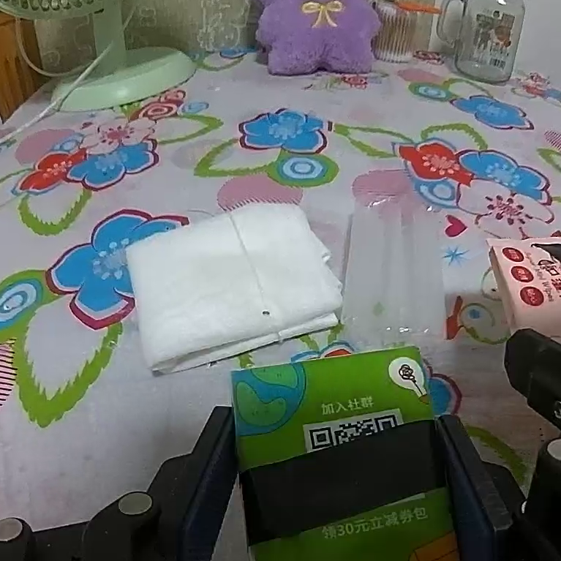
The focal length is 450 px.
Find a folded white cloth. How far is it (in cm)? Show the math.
Location: (232, 290)
Opposite edges: (134, 311), (329, 254)
Size in pixels = √((329 - 134)² + (311 - 254)²) = 203 px
Actual size ≈ 9.1 cm
Depth = focal length × actual size / size in pixels = 450 × 9.1 / 203 = 20.2 cm
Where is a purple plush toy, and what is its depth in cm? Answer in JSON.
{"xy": [317, 1], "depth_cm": 40.8}
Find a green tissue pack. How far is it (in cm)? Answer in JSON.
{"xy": [339, 436], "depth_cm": 10.4}
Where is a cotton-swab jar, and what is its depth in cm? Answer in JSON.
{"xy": [397, 26], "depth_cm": 47.7}
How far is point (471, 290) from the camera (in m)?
0.23
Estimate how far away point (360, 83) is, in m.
0.44
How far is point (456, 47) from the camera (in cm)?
47.7
